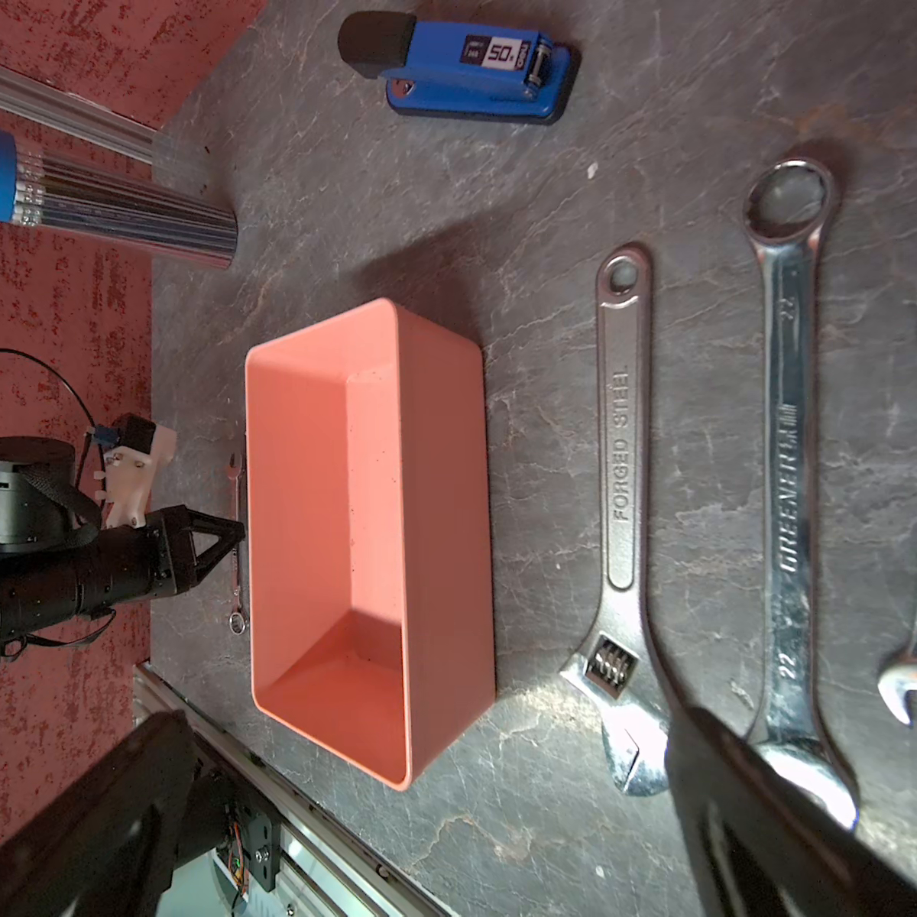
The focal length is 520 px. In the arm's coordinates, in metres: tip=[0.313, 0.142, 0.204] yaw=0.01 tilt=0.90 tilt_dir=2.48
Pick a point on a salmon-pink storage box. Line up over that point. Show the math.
Salmon-pink storage box: at (371, 516)
Going straight down, the gripper lands at: (726, 590)
Gap right in the image ≈ -0.243 m
Gap up in the image ≈ 0.019 m
Image right, in the arm's axes = (cos(yaw), sin(yaw)) = (cos(0.01), sin(0.01)) = (1.000, 0.010)
Image up, in the arm's axes = (-sin(yaw), cos(yaw)) = (-0.010, 1.000)
Move = gap right × image right + gap up × image up = -0.243 × (1.000, 0.010) + 0.019 × (-0.010, 1.000) = (-0.243, 0.017) m
Goal = tip + move = (0.313, 0.142) + (-0.243, 0.017) = (0.070, 0.159) m
Distance to move = √((-0.243)² + 0.017²) = 0.244 m
Lined up to begin with (within 0.02 m)? 0.244 ≥ 0.02, so no
